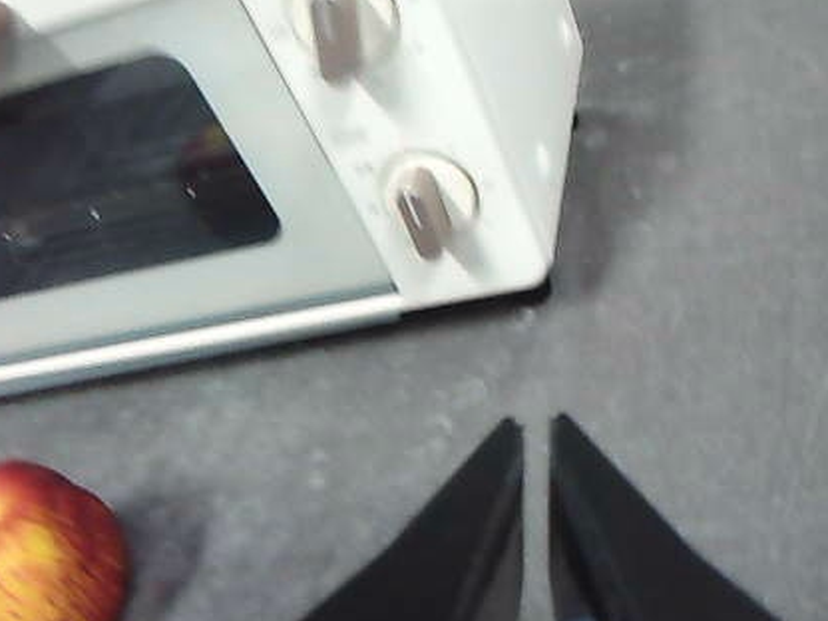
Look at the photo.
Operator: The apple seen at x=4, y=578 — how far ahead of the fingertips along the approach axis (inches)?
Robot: The apple seen at x=4, y=578: 4.6 in.
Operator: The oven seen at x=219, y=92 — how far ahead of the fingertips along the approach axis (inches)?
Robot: The oven seen at x=219, y=92: 8.5 in.
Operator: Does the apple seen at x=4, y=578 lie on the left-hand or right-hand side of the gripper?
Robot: Should be left.
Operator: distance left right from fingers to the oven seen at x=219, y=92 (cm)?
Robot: 11.2 cm left, approximately.
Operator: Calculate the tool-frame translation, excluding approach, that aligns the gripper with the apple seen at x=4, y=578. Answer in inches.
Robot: It's 6.5 in left and 5.2 in down.
